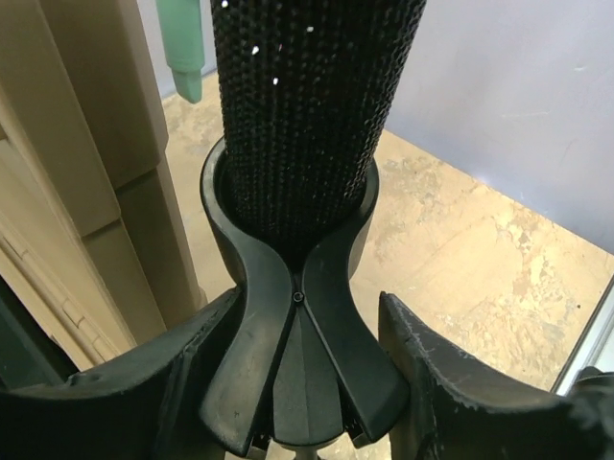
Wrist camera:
From where the picture was taken, the point at (596, 47) is about 0.422 m away.
From where the picture was taken, the point at (264, 151) is about 0.096 m away.
From where the picture was taken, the point at (380, 100) is about 0.088 m away.
From where the picture was taken, the point at (164, 245) is about 0.151 m away.
From where the picture was taken, the point at (3, 326) is about 0.390 m away.
From where the picture was taken, the point at (576, 181) is about 0.513 m away.
